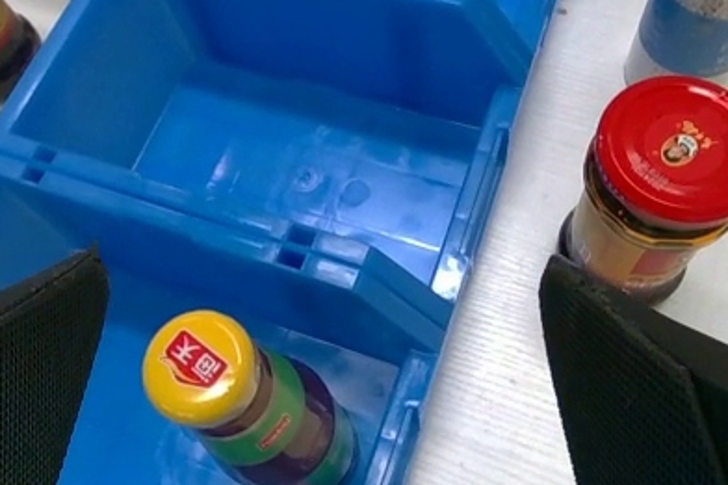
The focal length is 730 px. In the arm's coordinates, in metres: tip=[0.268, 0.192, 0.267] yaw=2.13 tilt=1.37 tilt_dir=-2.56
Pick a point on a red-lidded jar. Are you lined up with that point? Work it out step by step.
Red-lidded jar: pixel (678, 157)
Spot straight below the gripper: (397, 433)
Error right in the image: about 0.118 m
Error up in the image: about 0.088 m
Image right, in the arm's axes = (cos(yaw), sin(yaw)) = (cos(2.13), sin(2.13)) = (-0.531, 0.848)
Image up, in the arm's axes = (-sin(yaw), cos(yaw)) = (-0.848, -0.531)
Move = error right * image right + error up * image up = 0.118 * (-0.531, 0.848) + 0.088 * (-0.848, -0.531) = (-0.137, 0.053) m
Goal = tip + move = (0.268, 0.192) + (-0.137, 0.053) = (0.131, 0.245) m
Length of the move = sqrt((-0.137)^2 + 0.053^2) = 0.147 m
Lined up (within 0.02 m)? 0.147 >= 0.02, so no
